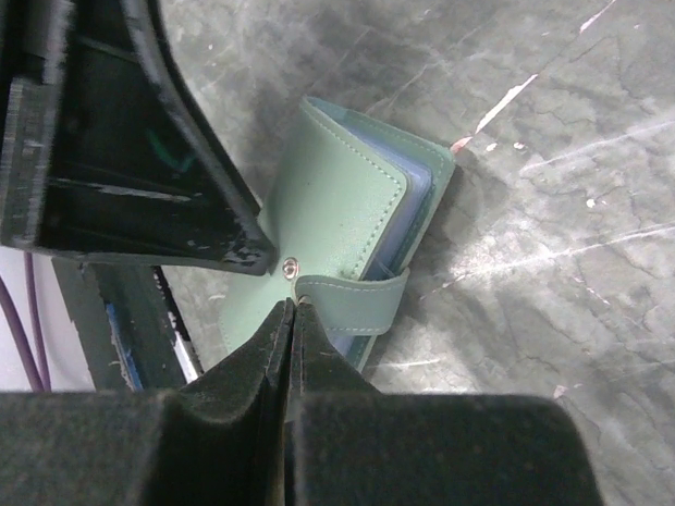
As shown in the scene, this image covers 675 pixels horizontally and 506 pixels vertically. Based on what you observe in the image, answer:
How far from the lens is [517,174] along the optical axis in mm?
157

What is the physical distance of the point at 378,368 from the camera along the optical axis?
0.19 metres

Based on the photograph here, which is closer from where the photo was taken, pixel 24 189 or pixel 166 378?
pixel 24 189

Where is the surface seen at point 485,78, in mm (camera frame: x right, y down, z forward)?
(50, -59, 164)

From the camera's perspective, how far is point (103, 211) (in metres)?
0.15

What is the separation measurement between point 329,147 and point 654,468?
5.34 inches

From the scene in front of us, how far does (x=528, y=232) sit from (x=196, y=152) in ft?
0.36

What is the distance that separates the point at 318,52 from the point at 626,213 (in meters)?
0.14

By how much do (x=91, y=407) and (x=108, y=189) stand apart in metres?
0.13

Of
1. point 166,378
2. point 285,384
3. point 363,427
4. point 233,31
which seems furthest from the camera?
point 166,378

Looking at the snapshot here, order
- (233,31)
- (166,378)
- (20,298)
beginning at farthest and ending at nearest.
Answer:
(20,298), (166,378), (233,31)

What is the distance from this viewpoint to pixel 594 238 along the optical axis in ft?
0.47

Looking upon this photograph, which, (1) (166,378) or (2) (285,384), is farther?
(1) (166,378)

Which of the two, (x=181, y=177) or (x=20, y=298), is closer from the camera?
(x=181, y=177)

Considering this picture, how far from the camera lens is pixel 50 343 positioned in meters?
0.40

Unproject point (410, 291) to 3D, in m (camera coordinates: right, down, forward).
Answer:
(0.028, 0.015, 0.182)

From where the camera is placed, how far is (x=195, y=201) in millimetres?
159

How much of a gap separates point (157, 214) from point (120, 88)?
4.1 cm

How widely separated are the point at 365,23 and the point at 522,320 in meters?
0.13

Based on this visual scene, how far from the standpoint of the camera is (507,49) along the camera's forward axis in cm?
15.9

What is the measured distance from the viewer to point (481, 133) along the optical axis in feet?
0.54

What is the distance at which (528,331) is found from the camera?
0.511 feet

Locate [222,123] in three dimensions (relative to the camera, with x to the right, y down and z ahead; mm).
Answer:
(-63, -70, 253)
